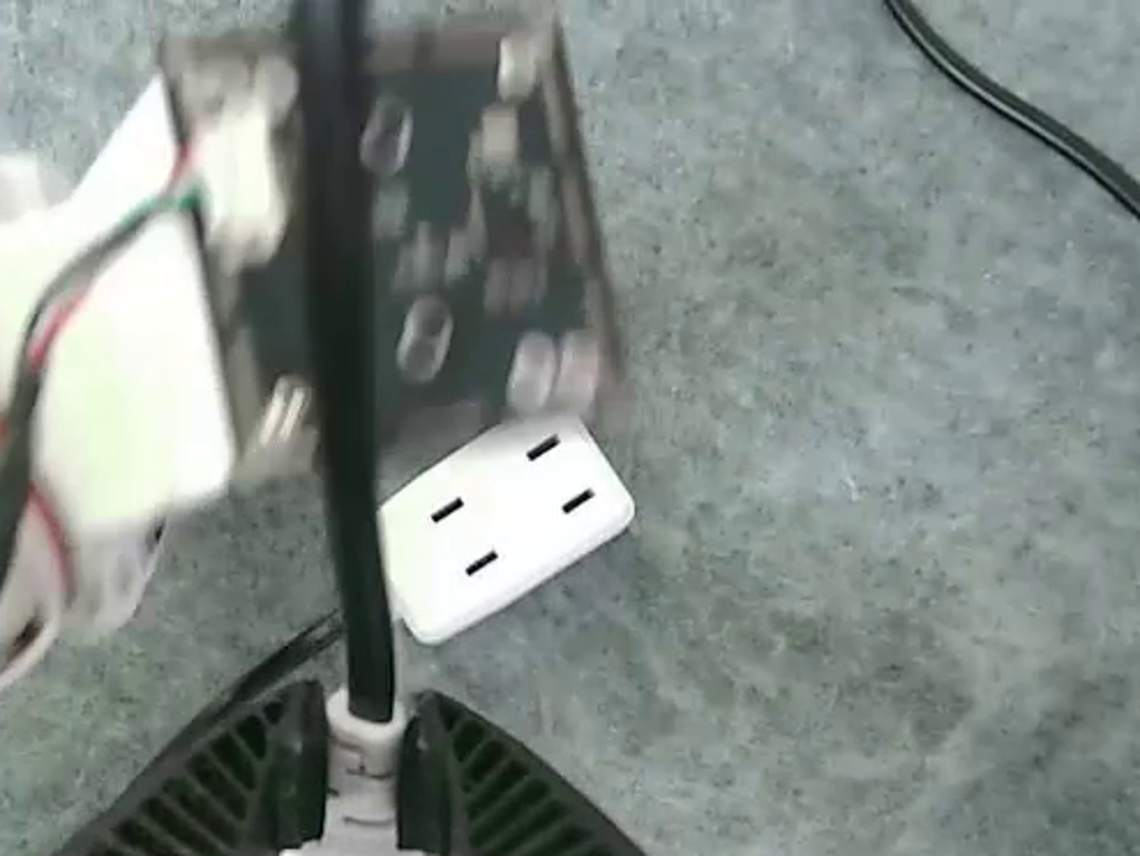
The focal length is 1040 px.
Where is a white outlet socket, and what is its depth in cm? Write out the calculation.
Location: (504, 527)
Edge pixels: (450, 455), (535, 587)
Size in pixels = √((535 − 450)² + (587 − 455)²) = 157 px
True size ≈ 3.0 cm
Distance from the camera = focal length × true size / size in pixels = 1040 × 3.0 / 157 = 19.9 cm
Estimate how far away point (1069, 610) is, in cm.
20.8
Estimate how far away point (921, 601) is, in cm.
21.0
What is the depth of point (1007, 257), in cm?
21.4
